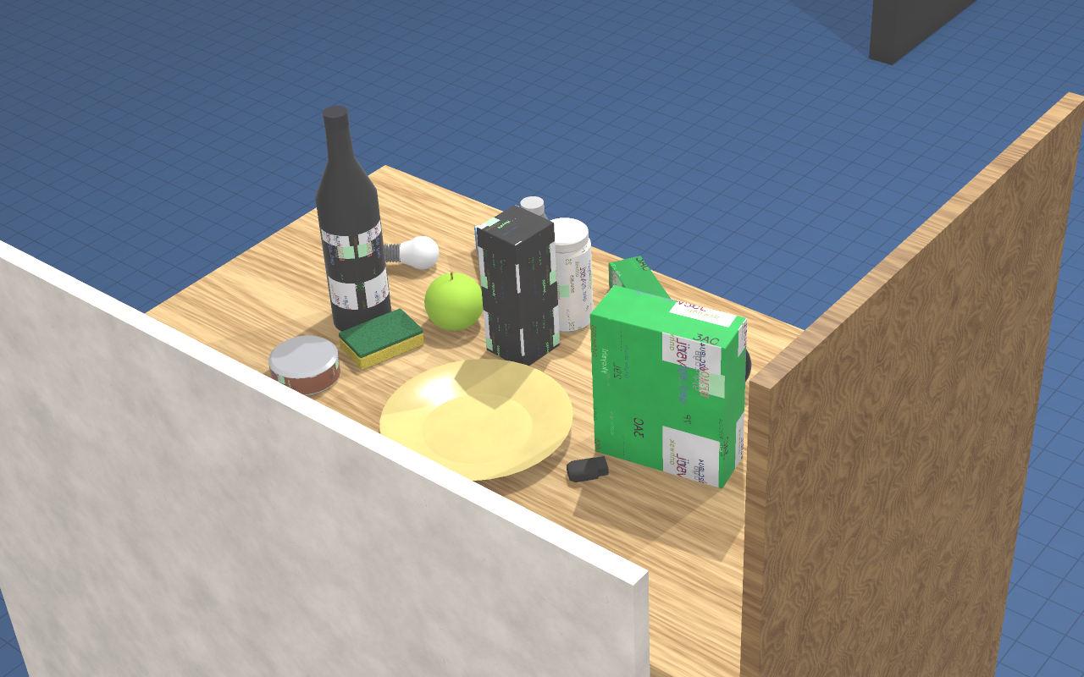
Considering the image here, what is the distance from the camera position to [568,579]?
1362 millimetres

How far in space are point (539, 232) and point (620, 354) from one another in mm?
226

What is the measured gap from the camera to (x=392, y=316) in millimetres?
2154

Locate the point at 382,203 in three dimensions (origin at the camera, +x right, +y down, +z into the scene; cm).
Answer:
(-22.7, -19.2, 242.2)

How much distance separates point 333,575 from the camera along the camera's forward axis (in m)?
1.613

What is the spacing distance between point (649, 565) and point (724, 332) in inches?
10.21

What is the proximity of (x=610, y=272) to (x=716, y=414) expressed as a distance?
41.6cm

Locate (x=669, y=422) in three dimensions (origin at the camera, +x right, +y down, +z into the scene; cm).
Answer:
(14.1, 9.3, 187.8)

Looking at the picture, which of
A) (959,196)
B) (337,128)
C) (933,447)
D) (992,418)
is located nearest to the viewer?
(959,196)

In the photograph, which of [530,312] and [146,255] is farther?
[146,255]

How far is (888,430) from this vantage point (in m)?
1.613

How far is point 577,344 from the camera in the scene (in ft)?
6.980

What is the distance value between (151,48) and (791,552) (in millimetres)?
3126

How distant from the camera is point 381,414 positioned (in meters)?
2.001

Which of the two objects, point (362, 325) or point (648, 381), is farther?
point (362, 325)

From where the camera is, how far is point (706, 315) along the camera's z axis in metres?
1.831

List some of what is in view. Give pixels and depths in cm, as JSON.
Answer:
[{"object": "can", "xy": [305, 364], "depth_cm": 206.3}, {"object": "plate", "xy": [479, 416], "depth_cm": 201.4}]

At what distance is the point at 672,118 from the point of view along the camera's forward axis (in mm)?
3850
